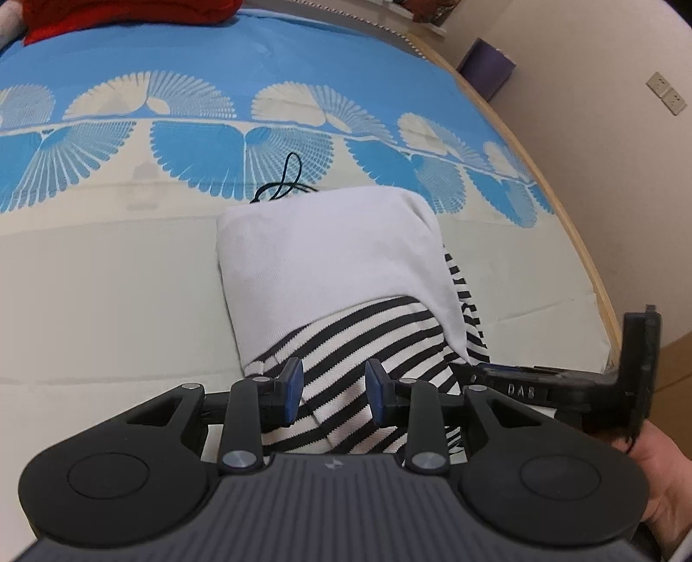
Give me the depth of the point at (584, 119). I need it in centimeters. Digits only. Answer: 82.6
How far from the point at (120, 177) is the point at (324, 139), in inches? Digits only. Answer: 11.7
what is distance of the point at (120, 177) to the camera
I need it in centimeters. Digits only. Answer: 27.9
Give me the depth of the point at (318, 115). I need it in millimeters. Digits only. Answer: 480
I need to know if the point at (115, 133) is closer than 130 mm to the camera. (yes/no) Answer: No.
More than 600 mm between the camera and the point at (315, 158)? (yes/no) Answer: No.
